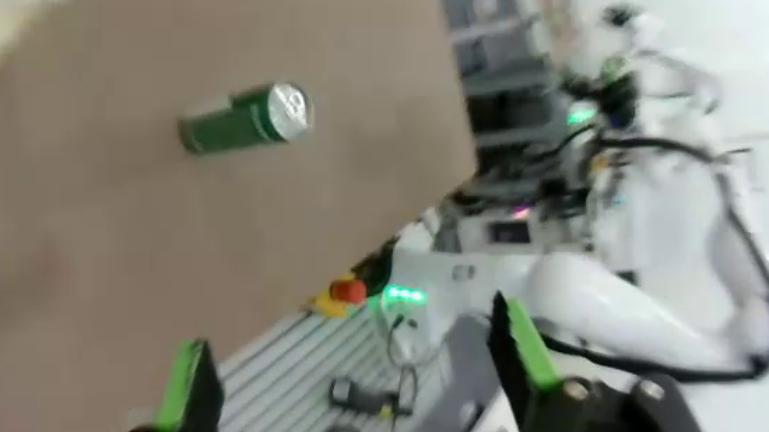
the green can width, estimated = 5 cm.
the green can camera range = 39 cm.
